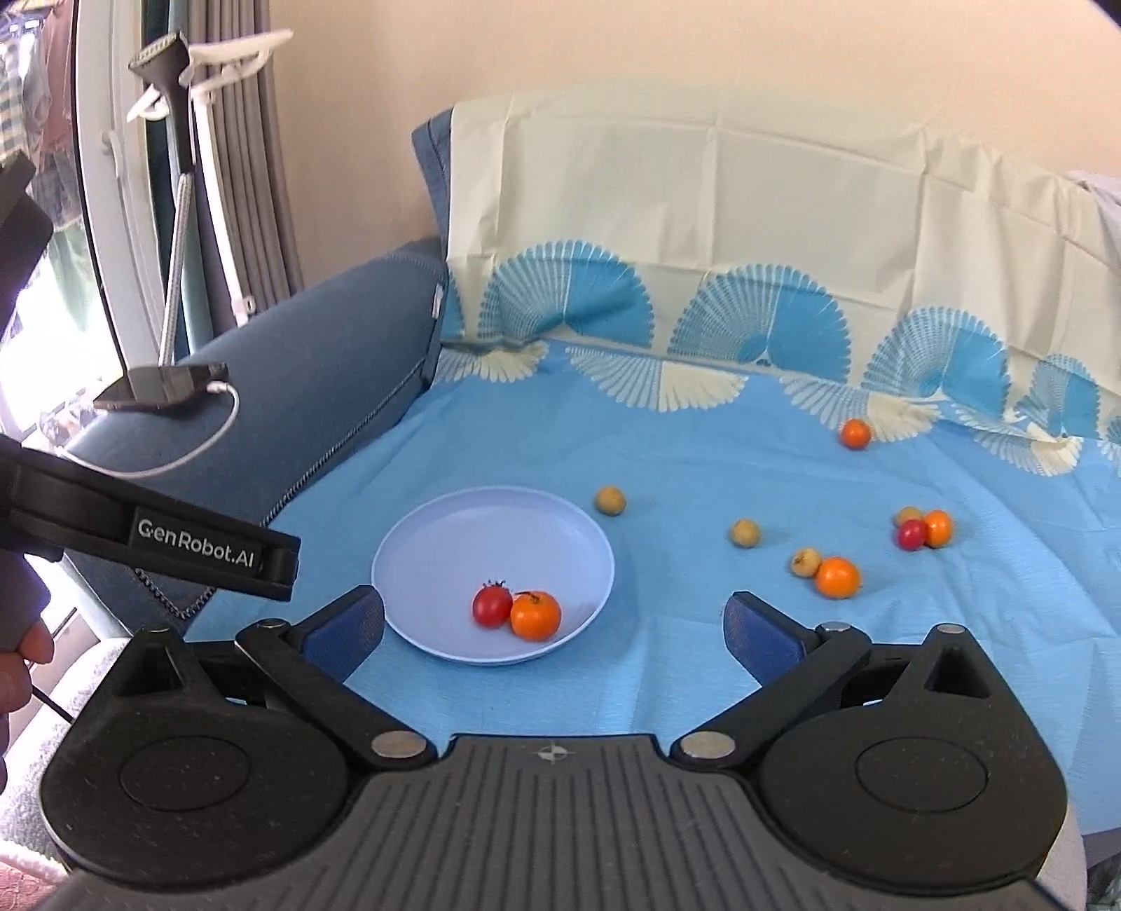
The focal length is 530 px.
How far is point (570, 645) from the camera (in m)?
0.372
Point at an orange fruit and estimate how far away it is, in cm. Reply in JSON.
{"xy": [534, 614], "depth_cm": 36.5}
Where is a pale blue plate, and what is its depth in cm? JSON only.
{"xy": [523, 539], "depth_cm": 45.8}
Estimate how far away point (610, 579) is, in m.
0.398
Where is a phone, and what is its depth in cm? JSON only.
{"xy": [173, 387], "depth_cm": 37.5}
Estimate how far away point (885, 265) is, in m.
0.598
